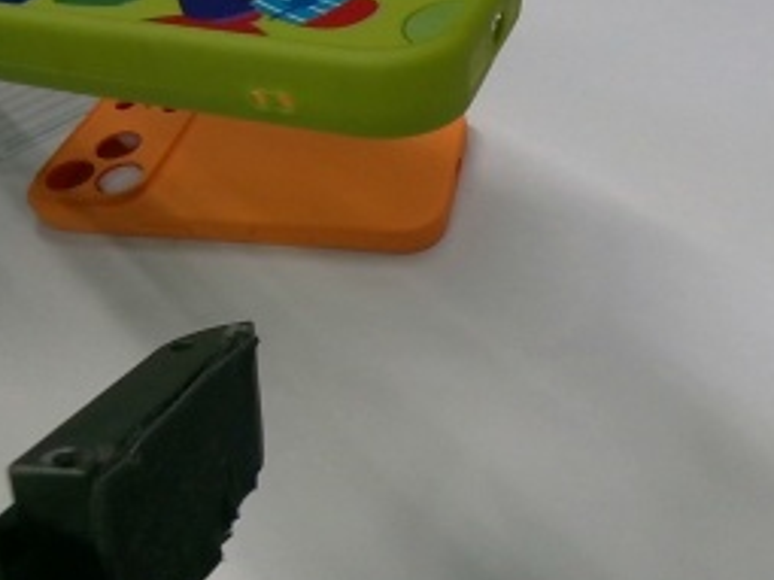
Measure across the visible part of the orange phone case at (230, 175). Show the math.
Physical size ≈ 15.4 cm
Edge pixels: (44, 167), (457, 185)
Size in pixels = sqrt((457 - 44)^2 + (185 - 167)^2) = 413 px
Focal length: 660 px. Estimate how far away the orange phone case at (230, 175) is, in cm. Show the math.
Distance from the camera = focal length * physical size / size in pixels = 660 * 15.4 / 413 = 24.6 cm
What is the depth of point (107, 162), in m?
0.24
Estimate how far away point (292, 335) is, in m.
0.20
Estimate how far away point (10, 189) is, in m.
0.26
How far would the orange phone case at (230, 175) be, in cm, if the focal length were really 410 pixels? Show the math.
Distance from the camera = focal length * physical size / size in pixels = 410 * 15.4 / 413 = 15.3 cm
